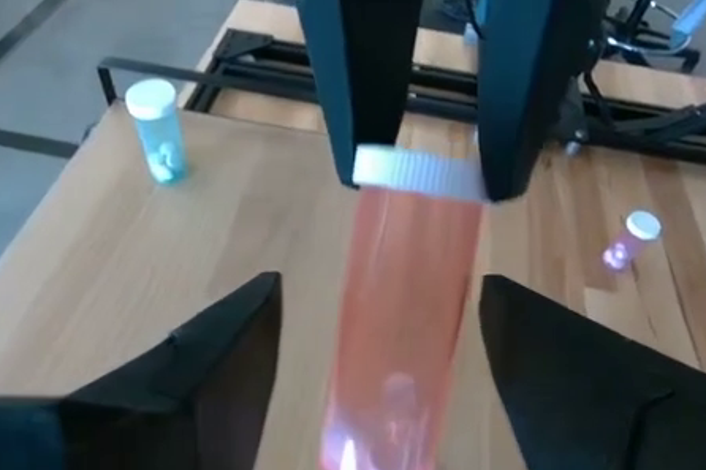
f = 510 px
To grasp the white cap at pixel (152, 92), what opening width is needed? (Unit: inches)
1.0 inches.
